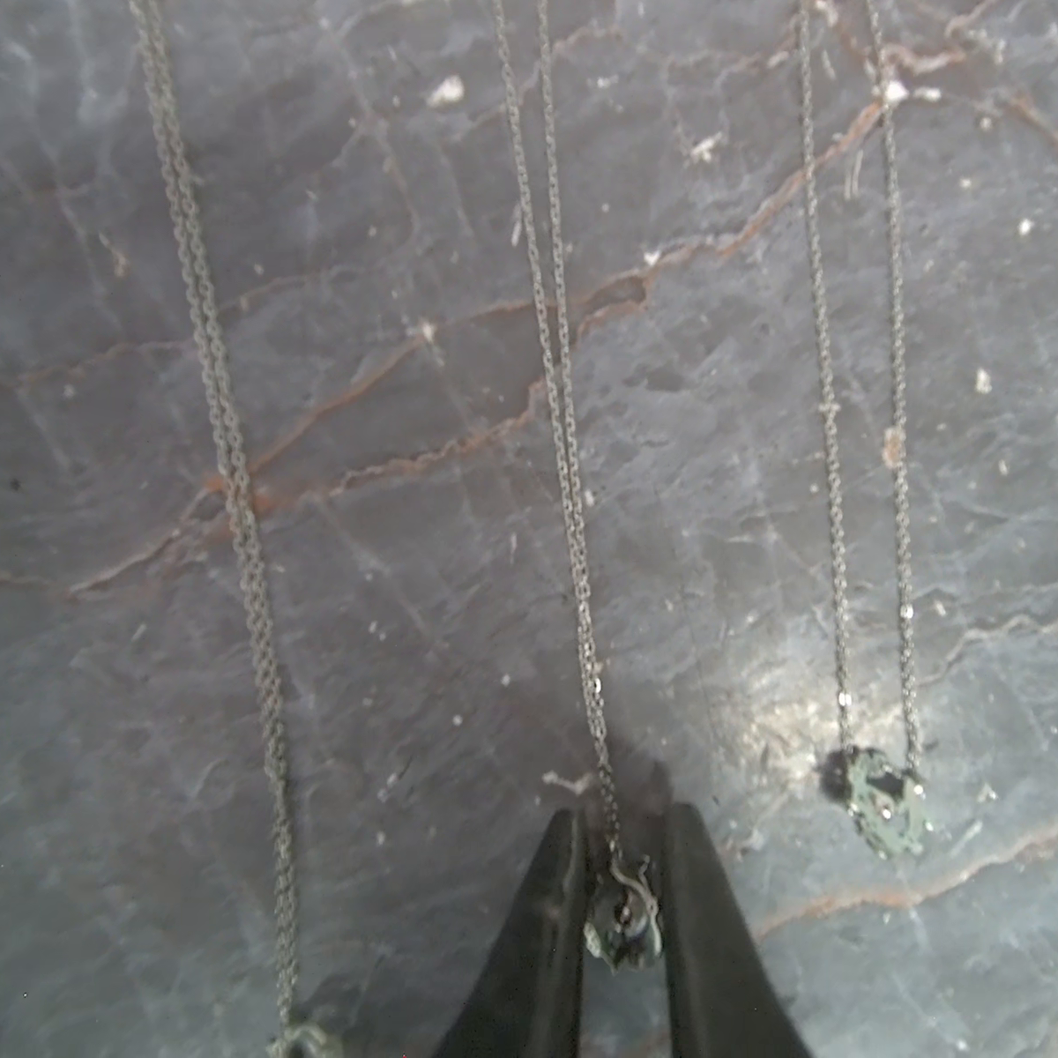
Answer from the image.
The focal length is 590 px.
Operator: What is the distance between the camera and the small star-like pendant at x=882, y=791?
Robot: 10.2 cm
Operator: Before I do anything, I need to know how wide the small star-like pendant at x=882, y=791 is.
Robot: 1.4 cm
